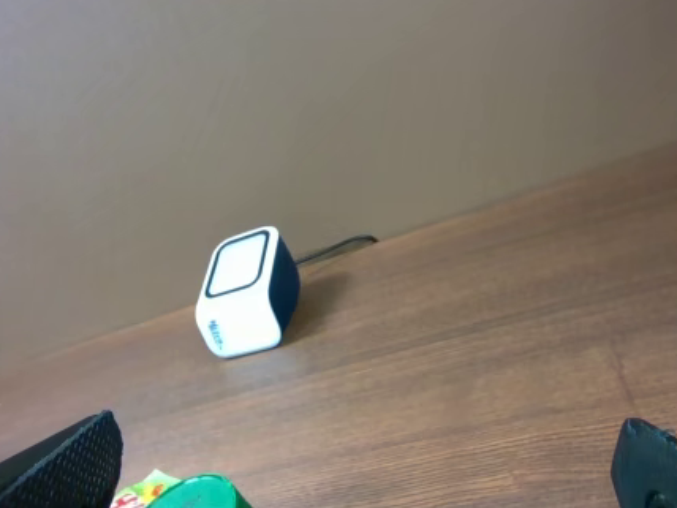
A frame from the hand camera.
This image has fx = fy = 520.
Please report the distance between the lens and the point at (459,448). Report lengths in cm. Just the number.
31.6
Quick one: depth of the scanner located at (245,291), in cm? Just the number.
51.8
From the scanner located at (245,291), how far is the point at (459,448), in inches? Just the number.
10.8
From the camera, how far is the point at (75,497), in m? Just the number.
0.083
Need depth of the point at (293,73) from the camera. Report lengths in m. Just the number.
0.560
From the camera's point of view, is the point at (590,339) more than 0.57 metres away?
no
